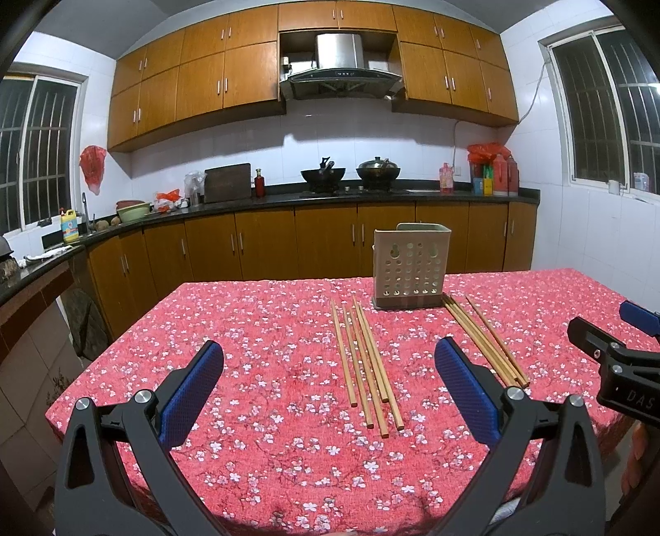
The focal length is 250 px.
(1) Is it point 161,184 or point 349,212 that's farther from the camera?
Solution: Point 161,184
(2) Is it point 377,115 or point 190,221 that's farther from the camera?
Solution: Point 377,115
(3) Is it point 472,402 or point 515,196 that's farther from the camera?
Solution: Point 515,196
(4) I need to know if point 158,82 is closer than 0.8 meters to the camera.
Solution: No
(5) Now find how far point 515,196 is from point 377,115. In meters, please. Round it.
Solution: 1.3 meters
